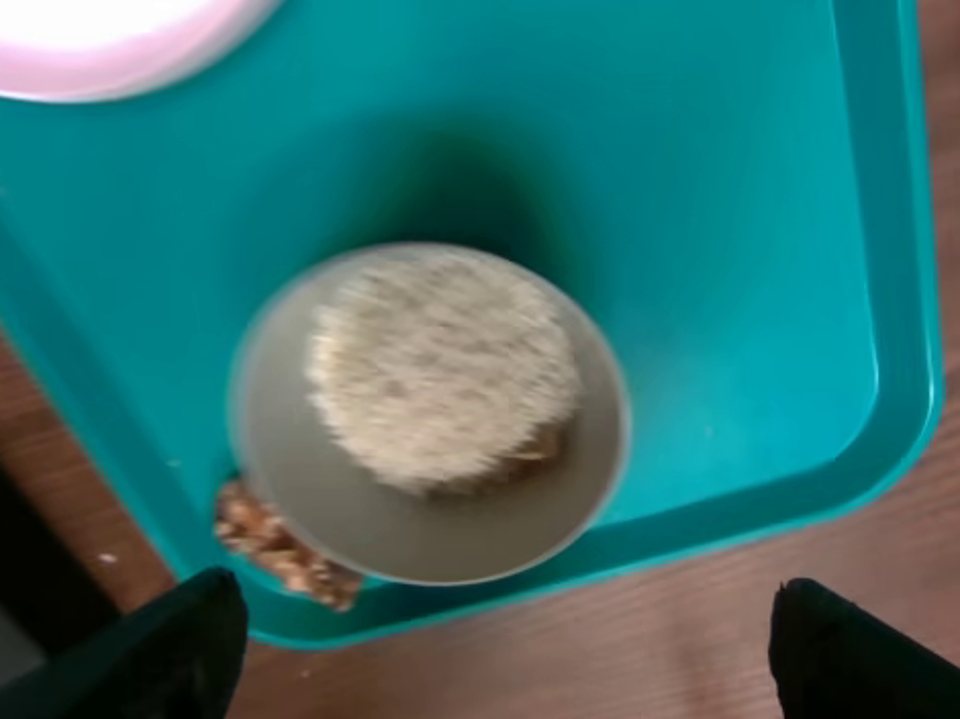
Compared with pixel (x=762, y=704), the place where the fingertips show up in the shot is higher.
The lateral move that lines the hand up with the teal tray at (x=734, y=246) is 77 mm right.
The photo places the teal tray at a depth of 226 mm.
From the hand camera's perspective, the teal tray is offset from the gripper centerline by 11 mm up.
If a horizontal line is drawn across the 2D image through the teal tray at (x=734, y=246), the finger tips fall below it.
